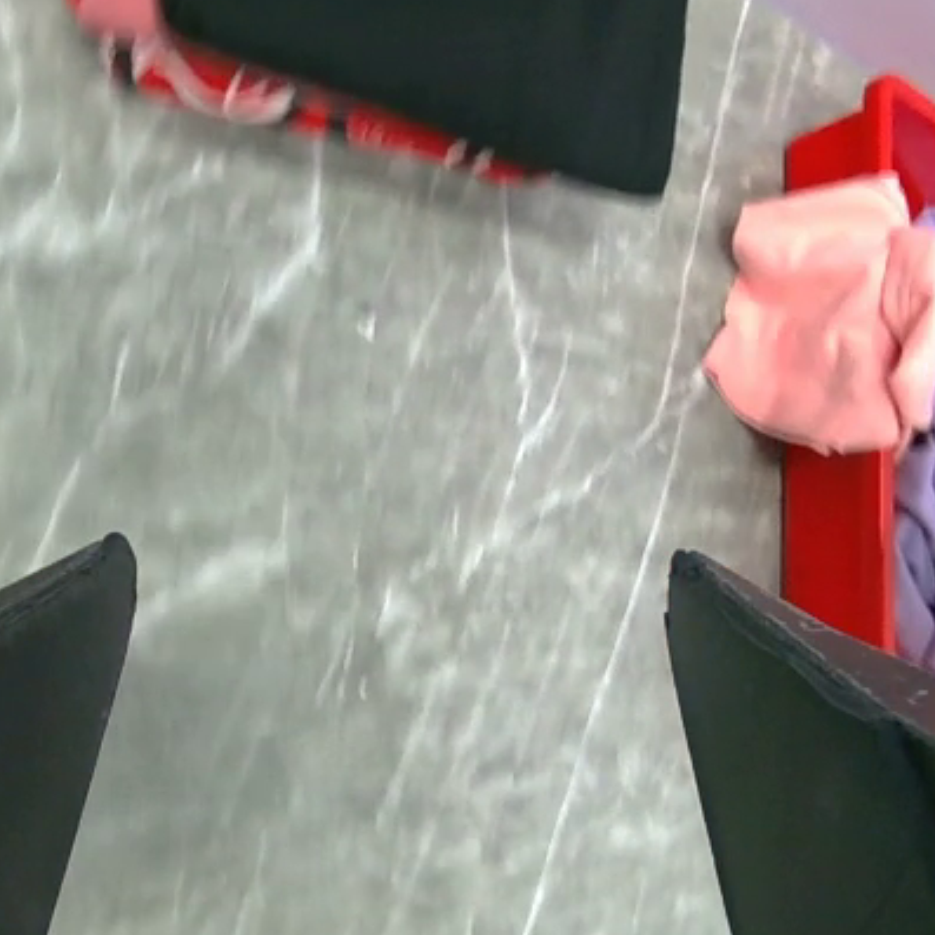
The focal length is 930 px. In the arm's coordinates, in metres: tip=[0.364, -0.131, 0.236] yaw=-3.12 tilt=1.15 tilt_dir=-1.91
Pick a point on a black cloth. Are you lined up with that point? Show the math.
Black cloth: pixel (509, 17)
Going straight down, the gripper lands at: (36, 573)
Offset right in the picture ≈ 0.134 m
Offset up in the picture ≈ 0.216 m
Picture right, in the arm's axes = (cos(yaw), sin(yaw)) = (cos(-3.12), sin(-3.12)) = (-1.000, -0.022)
Picture up, in the arm's axes = (-sin(yaw), cos(yaw)) = (0.022, -1.000)
Move = offset right × picture right + offset up × picture up = 0.134 × (-1.000, -0.022) + 0.216 × (0.022, -1.000) = (-0.129, -0.219) m
Goal = tip + move = (0.364, -0.131) + (-0.129, -0.219) = (0.235, -0.350) m
Distance to move = √((-0.129)² + (-0.219)²) = 0.254 m
Lined up (within 0.02 m)? 0.254 ≥ 0.02, so no
